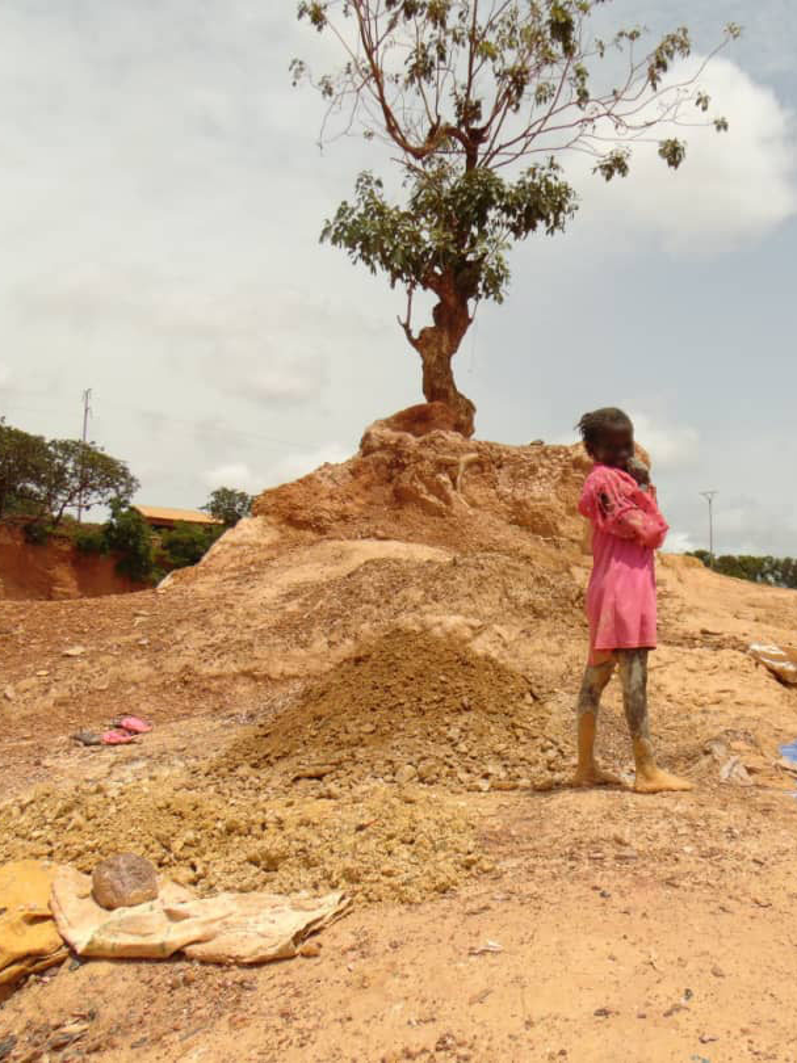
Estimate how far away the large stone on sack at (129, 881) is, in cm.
247.5
